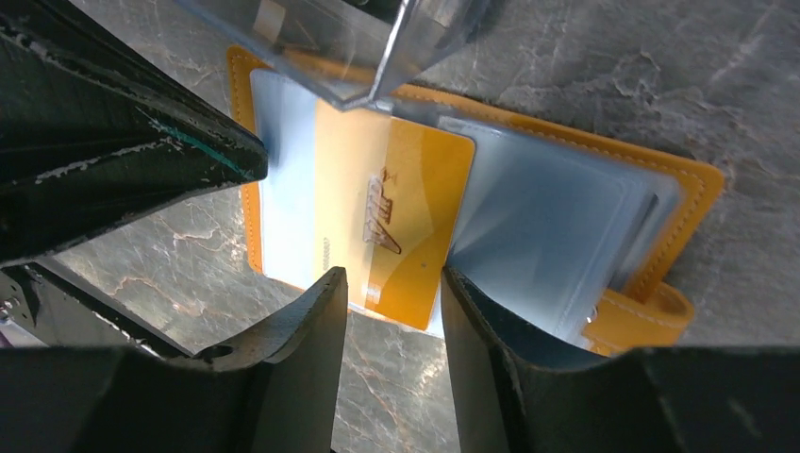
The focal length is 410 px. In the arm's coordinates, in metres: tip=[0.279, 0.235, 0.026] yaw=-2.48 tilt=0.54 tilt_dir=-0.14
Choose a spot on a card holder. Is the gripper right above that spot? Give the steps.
Card holder: at (645, 313)
Where the gripper would land: (405, 260)
Gap right in the picture ≈ 0.082 m
Gap up in the picture ≈ 0.002 m
Picture right, in the arm's axes = (cos(yaw), sin(yaw)) = (cos(-2.48), sin(-2.48)) = (-0.789, -0.614)
Picture up, in the arm's axes = (-sin(yaw), cos(yaw)) = (0.614, -0.789)
Move = gap right · picture right + gap up · picture up = 0.082 · (-0.789, -0.614) + 0.002 · (0.614, -0.789) = (-0.063, -0.052) m
Target = tip + move = (0.279, 0.235) + (-0.063, -0.052) = (0.216, 0.183) m
Length of the move = √((-0.063)² + (-0.052)²) = 0.082 m
Lined up (within 0.02 m)? 0.082 ≥ 0.02, so no
